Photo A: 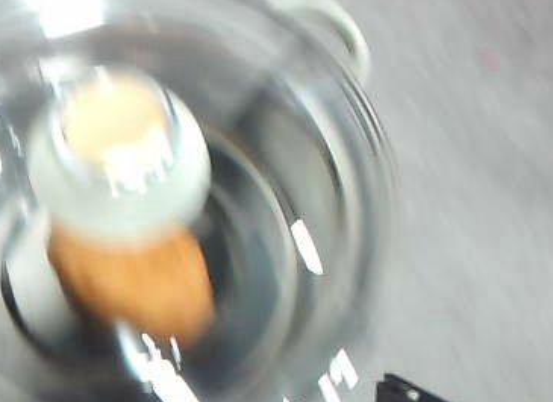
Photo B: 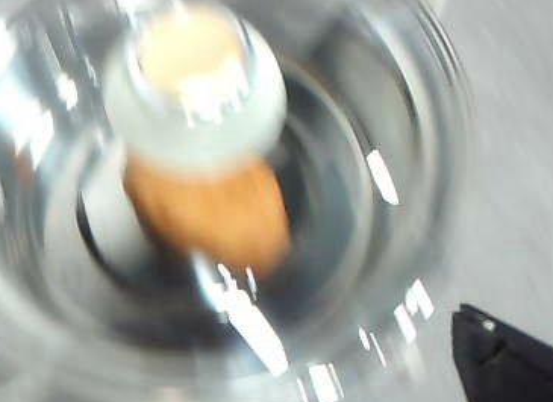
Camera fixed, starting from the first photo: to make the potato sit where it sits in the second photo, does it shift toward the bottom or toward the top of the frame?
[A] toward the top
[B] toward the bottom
[A]
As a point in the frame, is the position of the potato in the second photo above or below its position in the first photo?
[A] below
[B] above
[B]
